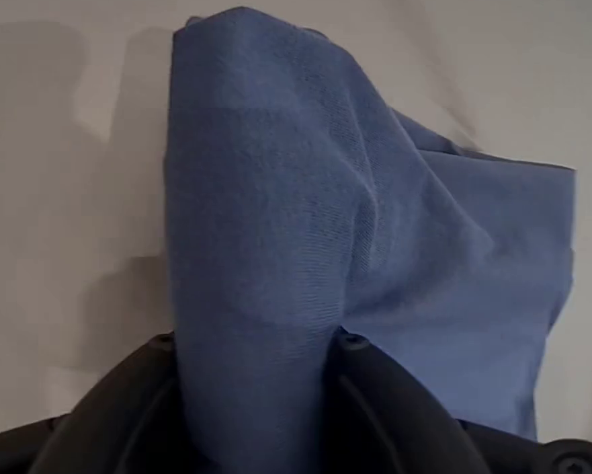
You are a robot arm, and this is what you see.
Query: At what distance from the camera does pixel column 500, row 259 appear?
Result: 0.220 m
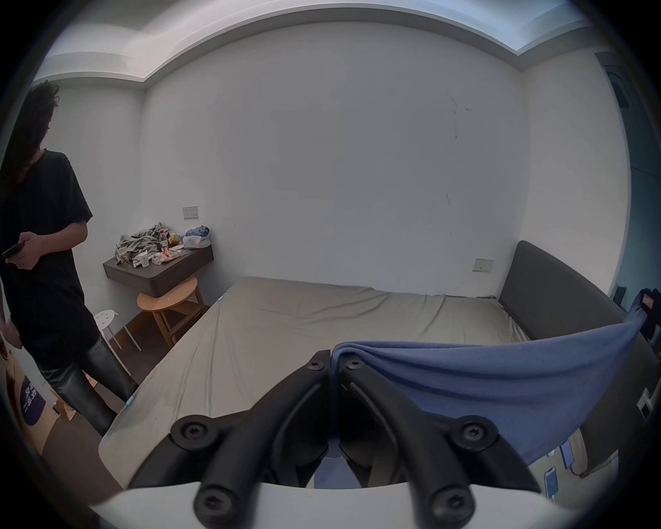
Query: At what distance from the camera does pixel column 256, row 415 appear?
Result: 0.050 m
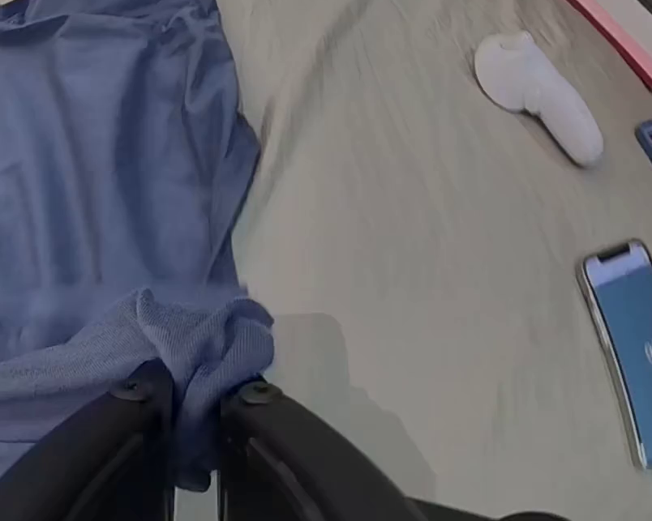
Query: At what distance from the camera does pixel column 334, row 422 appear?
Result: 0.231 m
